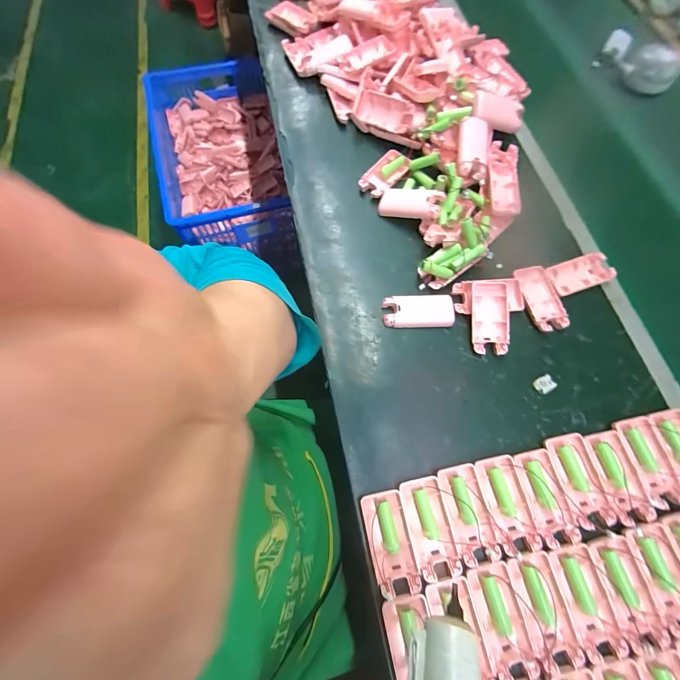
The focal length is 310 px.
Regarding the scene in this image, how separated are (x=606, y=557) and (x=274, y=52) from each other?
3.110ft

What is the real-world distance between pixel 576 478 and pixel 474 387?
144mm

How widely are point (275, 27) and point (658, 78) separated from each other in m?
0.725

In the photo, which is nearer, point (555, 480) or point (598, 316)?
point (555, 480)

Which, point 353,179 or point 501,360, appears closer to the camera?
point 501,360

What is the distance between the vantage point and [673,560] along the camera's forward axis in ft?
1.071

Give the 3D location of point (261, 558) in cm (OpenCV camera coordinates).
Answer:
(-6.4, 18.0, 25.4)

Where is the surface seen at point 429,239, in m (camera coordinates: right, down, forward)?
(0.123, -0.137, 0.423)

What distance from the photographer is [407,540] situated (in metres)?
0.329

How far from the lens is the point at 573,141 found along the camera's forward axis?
2.035ft

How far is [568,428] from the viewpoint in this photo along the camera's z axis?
37.8 cm

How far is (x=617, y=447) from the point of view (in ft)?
1.194

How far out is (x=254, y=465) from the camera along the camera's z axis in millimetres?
313

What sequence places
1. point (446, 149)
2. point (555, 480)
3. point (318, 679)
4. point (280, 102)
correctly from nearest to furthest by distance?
1. point (555, 480)
2. point (318, 679)
3. point (446, 149)
4. point (280, 102)

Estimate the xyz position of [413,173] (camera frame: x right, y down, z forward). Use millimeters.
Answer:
(117, -267, 495)

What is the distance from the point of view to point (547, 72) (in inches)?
23.20

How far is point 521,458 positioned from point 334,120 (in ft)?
1.969

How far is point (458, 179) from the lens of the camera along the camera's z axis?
17.61 inches

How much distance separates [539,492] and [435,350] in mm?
194

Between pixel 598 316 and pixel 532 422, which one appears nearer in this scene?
pixel 532 422

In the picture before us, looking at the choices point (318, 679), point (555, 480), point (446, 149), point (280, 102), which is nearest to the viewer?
point (555, 480)

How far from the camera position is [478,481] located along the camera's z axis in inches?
13.70

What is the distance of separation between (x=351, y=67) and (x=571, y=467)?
0.683 metres
